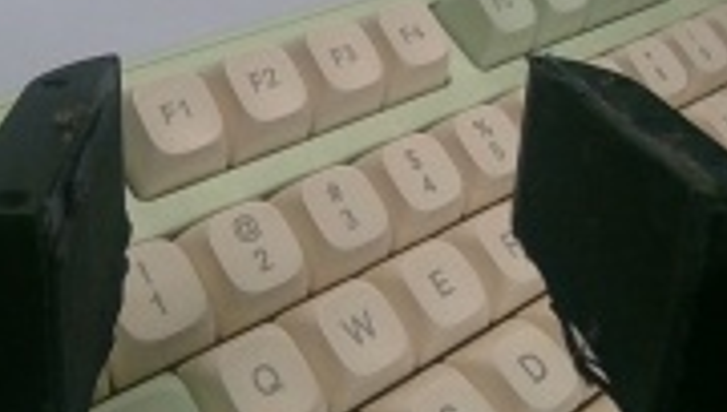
**Question:** Which of the two, the spot at pixel (260, 94) or the spot at pixel (640, 393), is further from the camera?
**Answer:** The spot at pixel (260, 94)

**Question:** Which of the two, the spot at pixel (502, 203) or the spot at pixel (595, 187), is further from the camera?
**Answer:** The spot at pixel (502, 203)

**Question:** Which of the two, the spot at pixel (418, 90) or the spot at pixel (199, 98), is further from the camera?
**Answer:** The spot at pixel (418, 90)

**Question:** What distance separates the spot at pixel (373, 313) from the camera (cm)?
**Answer:** 14.0 centimetres

**Question:** How much distance lies between the spot at pixel (260, 94) and the spot at pixel (595, 187), point to point (cm)?
**Answer:** 7.2 centimetres

